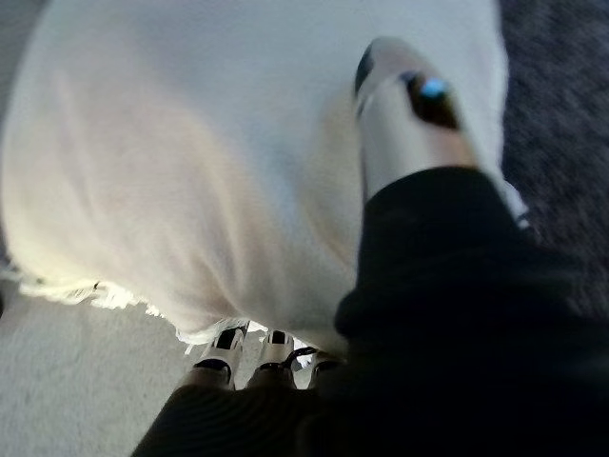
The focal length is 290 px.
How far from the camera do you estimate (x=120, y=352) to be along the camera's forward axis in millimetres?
260

